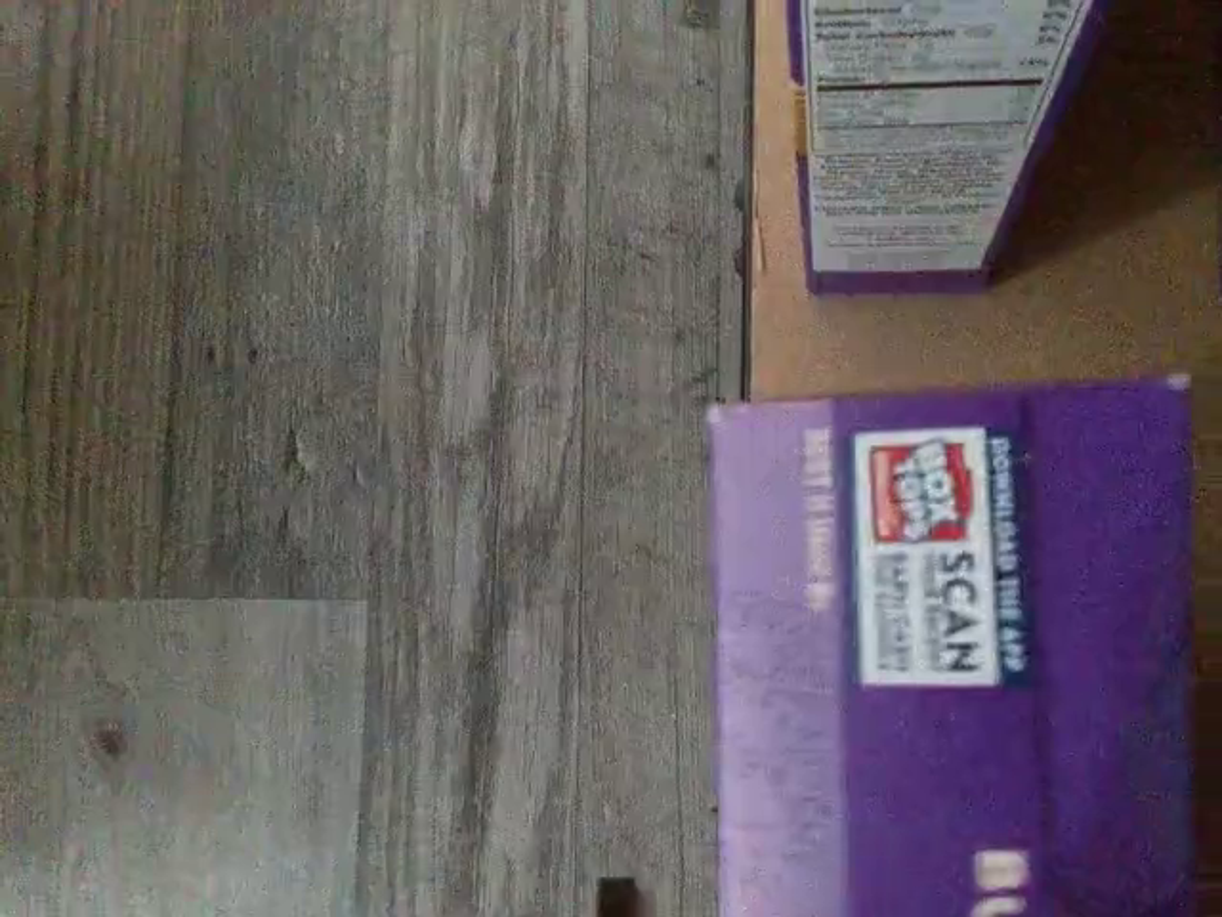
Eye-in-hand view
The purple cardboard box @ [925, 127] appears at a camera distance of two hundred nine millimetres.
